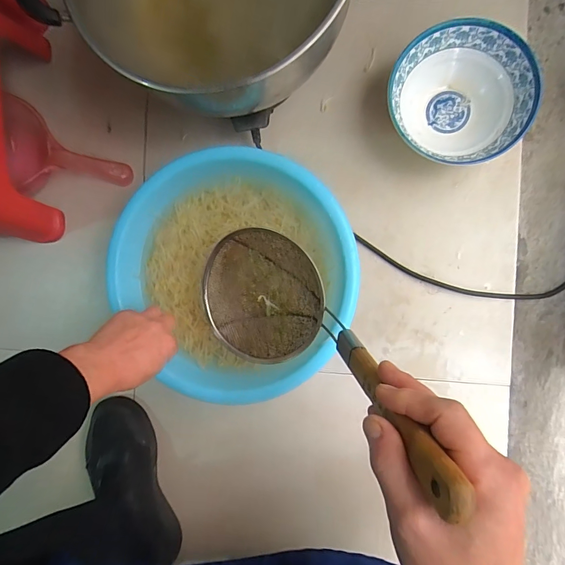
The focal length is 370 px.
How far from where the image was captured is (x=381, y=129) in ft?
1.921

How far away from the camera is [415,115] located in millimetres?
569

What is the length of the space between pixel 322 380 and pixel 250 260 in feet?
0.750

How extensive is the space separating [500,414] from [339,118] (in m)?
0.528

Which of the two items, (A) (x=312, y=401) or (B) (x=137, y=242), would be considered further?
(A) (x=312, y=401)

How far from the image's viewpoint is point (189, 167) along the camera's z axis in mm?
499

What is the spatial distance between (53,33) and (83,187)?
281mm

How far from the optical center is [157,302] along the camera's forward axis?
55.1 centimetres

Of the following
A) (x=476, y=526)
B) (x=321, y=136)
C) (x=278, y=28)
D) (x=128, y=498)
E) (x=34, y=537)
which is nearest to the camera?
(x=476, y=526)

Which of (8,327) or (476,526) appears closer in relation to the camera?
(476,526)

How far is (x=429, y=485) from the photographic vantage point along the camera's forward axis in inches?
8.17

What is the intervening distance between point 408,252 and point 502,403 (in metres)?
0.272

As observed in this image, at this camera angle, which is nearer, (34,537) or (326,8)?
(326,8)

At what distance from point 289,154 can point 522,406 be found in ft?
1.775

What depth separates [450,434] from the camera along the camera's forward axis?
21.6 centimetres

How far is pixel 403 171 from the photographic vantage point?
576 mm

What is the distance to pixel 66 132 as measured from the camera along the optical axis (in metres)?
0.623

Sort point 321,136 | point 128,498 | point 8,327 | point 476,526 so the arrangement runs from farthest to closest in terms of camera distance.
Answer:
1. point 8,327
2. point 321,136
3. point 128,498
4. point 476,526

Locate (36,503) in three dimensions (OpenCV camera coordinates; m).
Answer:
(-0.396, 0.356, 0.591)

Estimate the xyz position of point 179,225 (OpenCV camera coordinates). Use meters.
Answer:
(-0.156, -0.086, 0.555)

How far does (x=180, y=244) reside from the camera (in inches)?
21.91

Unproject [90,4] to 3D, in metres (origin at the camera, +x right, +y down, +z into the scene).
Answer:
(-0.221, -0.318, 0.421)

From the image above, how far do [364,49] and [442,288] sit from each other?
40.4cm
